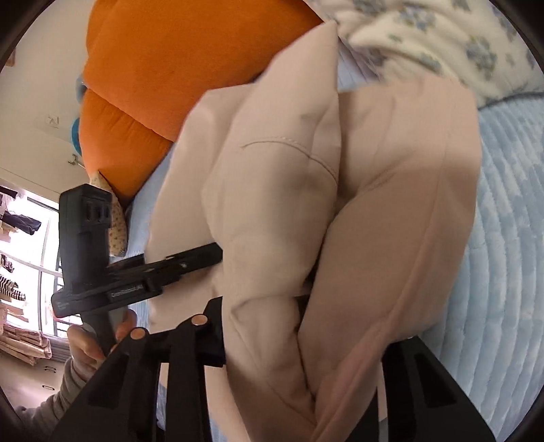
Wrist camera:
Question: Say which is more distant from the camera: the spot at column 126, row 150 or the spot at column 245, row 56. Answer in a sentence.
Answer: Of the spot at column 126, row 150 and the spot at column 245, row 56, the camera is farther from the spot at column 126, row 150.

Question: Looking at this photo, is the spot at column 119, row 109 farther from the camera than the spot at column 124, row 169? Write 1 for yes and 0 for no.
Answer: 0

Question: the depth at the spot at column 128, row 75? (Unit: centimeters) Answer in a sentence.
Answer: The scene depth at the spot at column 128, row 75 is 33.2 centimetres.

